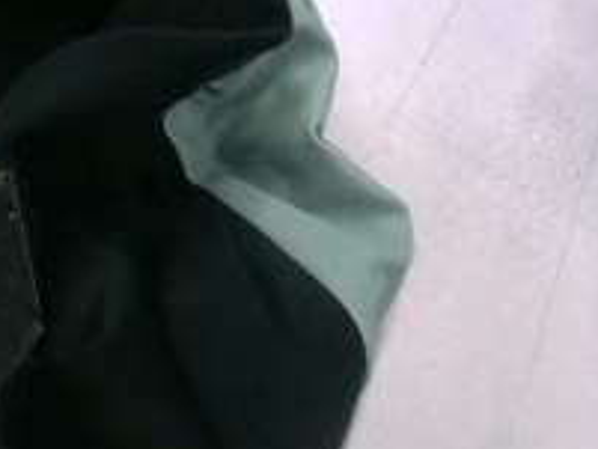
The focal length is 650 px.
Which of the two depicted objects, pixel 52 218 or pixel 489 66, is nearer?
pixel 52 218

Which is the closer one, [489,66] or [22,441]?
[22,441]

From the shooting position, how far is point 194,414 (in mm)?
130

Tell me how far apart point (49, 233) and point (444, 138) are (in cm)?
19.9

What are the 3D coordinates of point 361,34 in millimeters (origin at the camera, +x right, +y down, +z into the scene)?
(30, -90, 309)

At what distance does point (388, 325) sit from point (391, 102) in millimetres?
109

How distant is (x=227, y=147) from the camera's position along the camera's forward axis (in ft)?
0.607

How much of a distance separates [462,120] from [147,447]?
223mm

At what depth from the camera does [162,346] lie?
0.433ft

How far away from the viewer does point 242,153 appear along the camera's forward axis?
18.3 centimetres

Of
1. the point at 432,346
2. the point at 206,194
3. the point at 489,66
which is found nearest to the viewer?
the point at 206,194

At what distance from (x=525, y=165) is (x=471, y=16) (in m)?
0.094

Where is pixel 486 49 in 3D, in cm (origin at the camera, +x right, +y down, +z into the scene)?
(9.4, -8.8, 32.8)

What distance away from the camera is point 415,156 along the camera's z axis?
278 mm

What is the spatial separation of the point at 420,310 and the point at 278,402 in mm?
107

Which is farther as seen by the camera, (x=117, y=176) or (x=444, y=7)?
(x=444, y=7)

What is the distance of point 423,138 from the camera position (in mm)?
285

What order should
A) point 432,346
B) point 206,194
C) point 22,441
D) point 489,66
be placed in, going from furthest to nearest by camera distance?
1. point 489,66
2. point 432,346
3. point 206,194
4. point 22,441

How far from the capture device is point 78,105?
0.115 m

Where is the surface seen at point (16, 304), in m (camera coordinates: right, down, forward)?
(-0.036, 0.010, 0.081)

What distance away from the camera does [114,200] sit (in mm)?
147

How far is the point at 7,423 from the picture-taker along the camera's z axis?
0.115 metres
